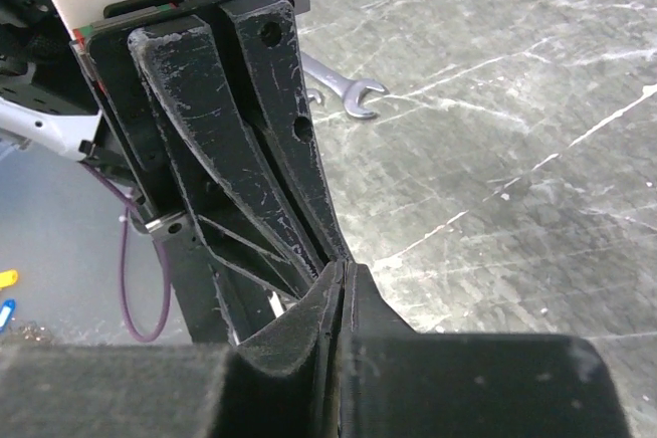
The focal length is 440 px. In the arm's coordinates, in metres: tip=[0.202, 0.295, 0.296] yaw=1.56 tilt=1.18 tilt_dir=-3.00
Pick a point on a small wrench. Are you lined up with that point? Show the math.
Small wrench: pixel (344, 86)
Spot straight below the gripper: (467, 321)
Error right in the image ≈ -0.124 m
Error up in the image ≈ 0.270 m
Image right, in the arm's axes = (cos(yaw), sin(yaw)) = (cos(1.56), sin(1.56)) = (0.011, 1.000)
Image up, in the arm's axes = (-sin(yaw), cos(yaw)) = (-1.000, 0.011)
Move = error right * image right + error up * image up = -0.124 * (0.011, 1.000) + 0.270 * (-1.000, 0.011) = (-0.271, -0.121) m
Goal = tip + move = (0.202, 0.295) + (-0.271, -0.121) = (-0.069, 0.174) m
Distance to move = sqrt((-0.271)^2 + (-0.121)^2) = 0.297 m
Lined up (within 0.02 m)? 0.297 >= 0.02, so no
